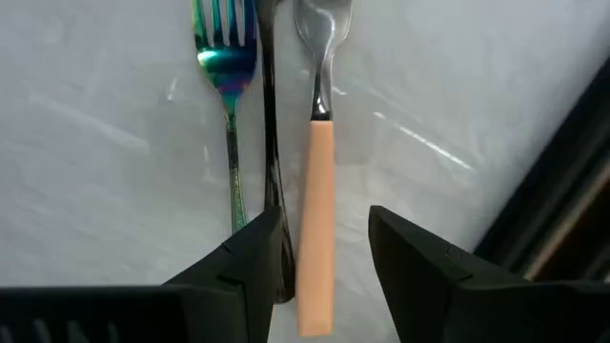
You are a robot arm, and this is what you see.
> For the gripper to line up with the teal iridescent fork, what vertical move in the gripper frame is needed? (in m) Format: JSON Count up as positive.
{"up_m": 0.053}
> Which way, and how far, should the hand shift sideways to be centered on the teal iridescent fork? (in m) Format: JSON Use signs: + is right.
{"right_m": -0.041}
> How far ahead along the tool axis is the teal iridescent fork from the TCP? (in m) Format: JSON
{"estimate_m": 0.037}
